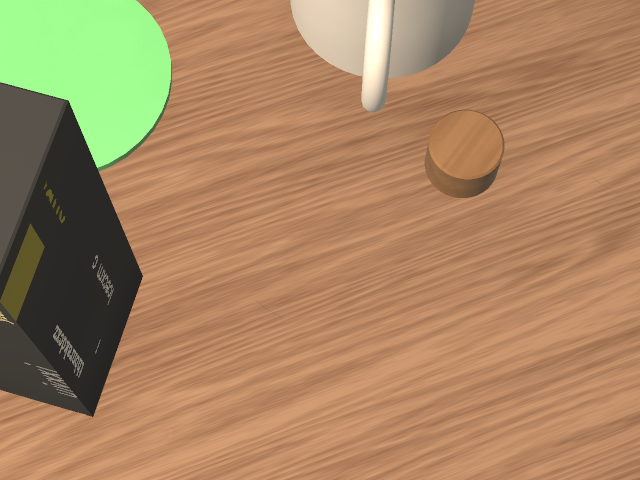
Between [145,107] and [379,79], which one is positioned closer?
[379,79]

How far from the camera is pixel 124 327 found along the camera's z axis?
0.530 meters

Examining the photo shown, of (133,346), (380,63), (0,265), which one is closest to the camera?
(0,265)

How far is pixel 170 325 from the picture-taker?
53.2cm

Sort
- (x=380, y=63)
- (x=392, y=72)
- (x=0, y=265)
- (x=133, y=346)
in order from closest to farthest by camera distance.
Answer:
1. (x=0, y=265)
2. (x=380, y=63)
3. (x=133, y=346)
4. (x=392, y=72)

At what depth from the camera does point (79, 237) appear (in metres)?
0.431

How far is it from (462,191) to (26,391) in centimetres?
19.5

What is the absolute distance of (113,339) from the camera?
20.35 inches

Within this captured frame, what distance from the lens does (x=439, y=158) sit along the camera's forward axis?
0.532m

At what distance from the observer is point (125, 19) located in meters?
0.575

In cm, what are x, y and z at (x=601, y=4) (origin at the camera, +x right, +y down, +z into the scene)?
(12.6, -10.6, 58.2)

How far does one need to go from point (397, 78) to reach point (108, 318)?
16.9 cm

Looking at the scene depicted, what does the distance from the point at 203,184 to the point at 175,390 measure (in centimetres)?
9.0

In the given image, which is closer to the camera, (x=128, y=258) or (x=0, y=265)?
(x=0, y=265)

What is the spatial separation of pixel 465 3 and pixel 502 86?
46 mm

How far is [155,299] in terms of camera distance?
1.759 feet

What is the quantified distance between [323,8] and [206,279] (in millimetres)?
122

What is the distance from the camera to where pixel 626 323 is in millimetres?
532

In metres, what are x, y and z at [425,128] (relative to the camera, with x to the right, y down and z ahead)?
(0.046, -0.048, 0.562)

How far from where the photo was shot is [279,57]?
573 millimetres

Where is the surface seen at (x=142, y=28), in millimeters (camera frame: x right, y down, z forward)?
(-79, -94, 574)

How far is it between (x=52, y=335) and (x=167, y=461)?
10.4 centimetres

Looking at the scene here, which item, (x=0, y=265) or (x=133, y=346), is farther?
(x=133, y=346)
